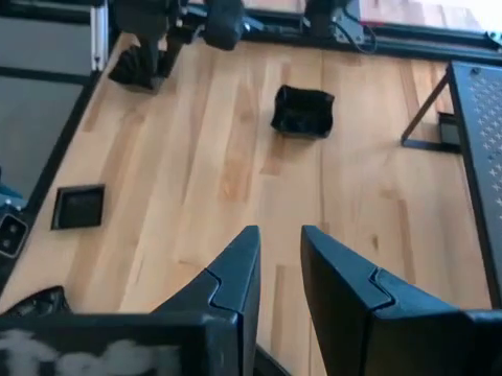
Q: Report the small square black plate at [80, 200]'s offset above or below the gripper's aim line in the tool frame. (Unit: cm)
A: Down by 12.1 centimeters.
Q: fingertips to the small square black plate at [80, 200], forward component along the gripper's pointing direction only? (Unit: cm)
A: 32.1 centimeters.
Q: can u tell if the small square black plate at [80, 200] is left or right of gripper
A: Left.
